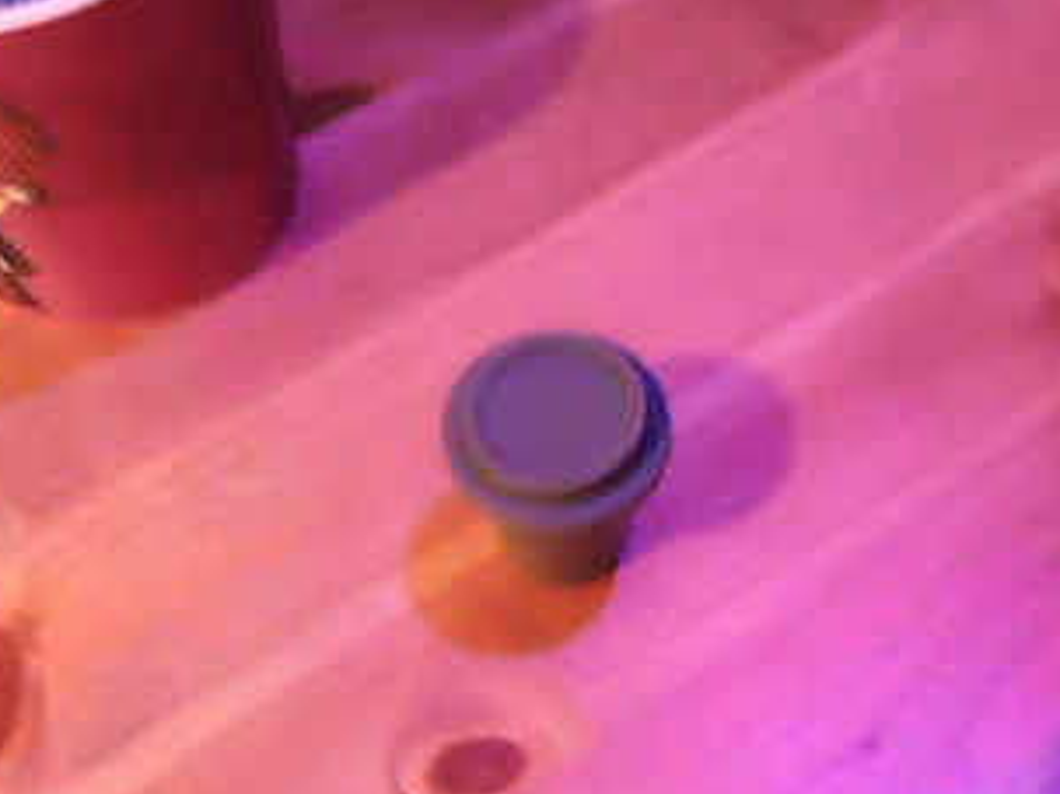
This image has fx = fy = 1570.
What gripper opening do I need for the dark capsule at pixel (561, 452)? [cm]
About 3.4 cm, judging by the image.
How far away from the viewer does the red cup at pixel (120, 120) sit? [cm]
Roughly 24.8 cm.
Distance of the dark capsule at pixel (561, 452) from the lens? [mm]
243 mm.
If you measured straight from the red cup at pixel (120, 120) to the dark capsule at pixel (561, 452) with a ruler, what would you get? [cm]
Approximately 8.7 cm.
